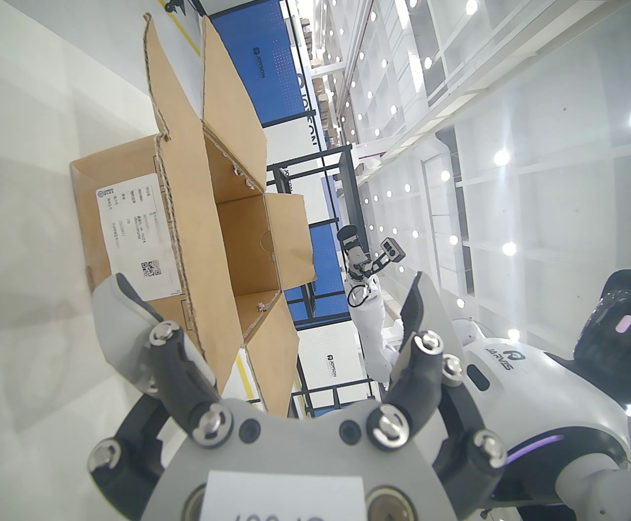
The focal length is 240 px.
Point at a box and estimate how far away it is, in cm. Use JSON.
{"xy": [197, 236], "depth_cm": 14.1}
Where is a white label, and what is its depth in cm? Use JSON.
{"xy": [133, 232], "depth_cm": 24.3}
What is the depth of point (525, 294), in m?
3.98
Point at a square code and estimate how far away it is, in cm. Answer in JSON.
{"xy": [151, 268], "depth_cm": 24.4}
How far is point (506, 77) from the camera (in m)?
3.44
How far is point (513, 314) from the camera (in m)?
4.16
